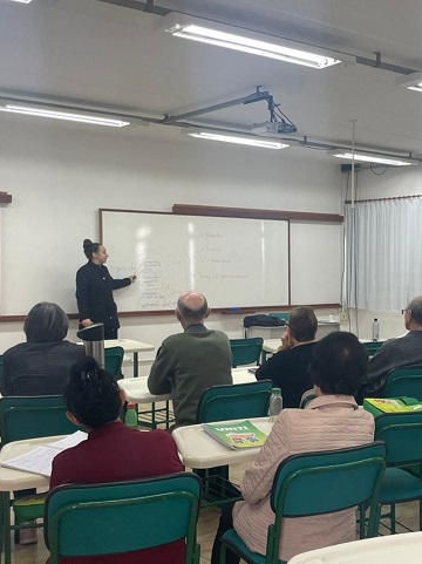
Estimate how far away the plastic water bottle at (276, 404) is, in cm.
343.2
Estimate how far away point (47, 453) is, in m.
2.500
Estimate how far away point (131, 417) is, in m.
2.992
